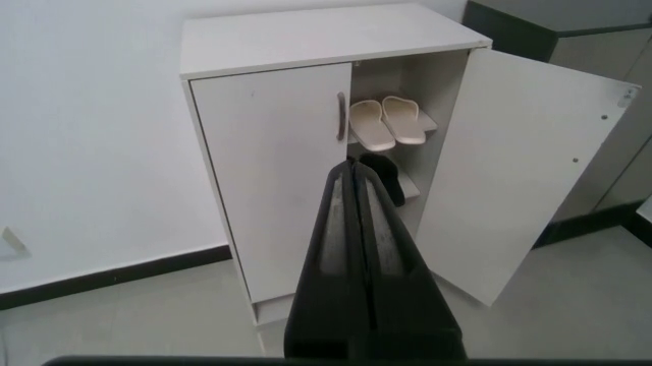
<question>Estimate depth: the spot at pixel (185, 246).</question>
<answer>122.0 centimeters</answer>
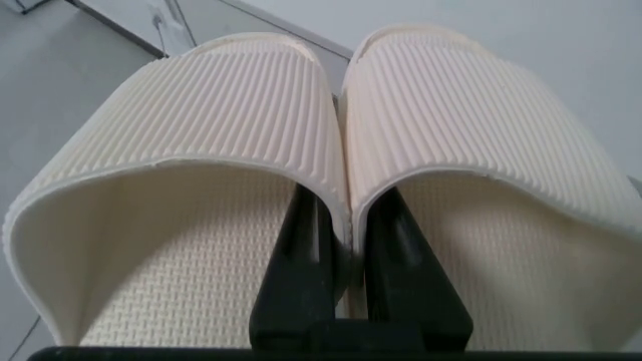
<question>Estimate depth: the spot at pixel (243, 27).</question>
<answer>100.0 centimeters</answer>
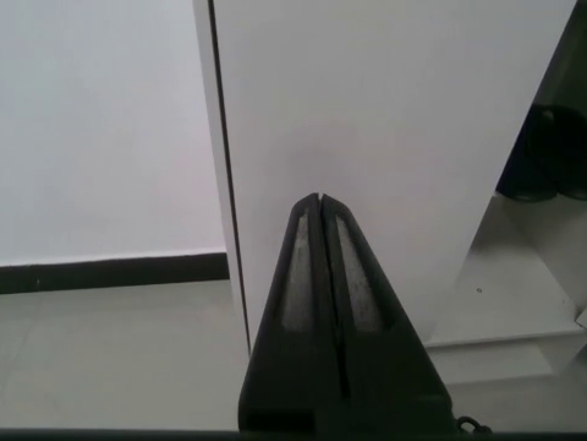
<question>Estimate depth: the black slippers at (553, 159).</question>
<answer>54.9 centimeters</answer>
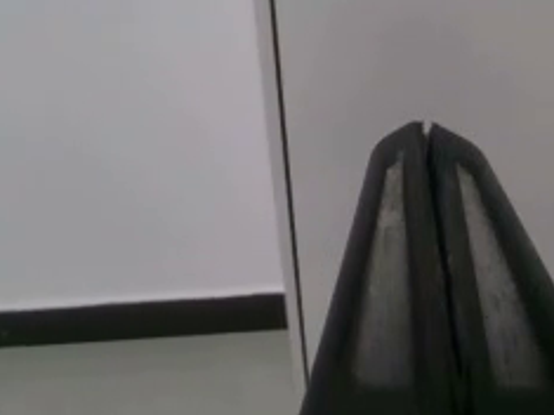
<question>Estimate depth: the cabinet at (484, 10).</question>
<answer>52.2 centimeters</answer>
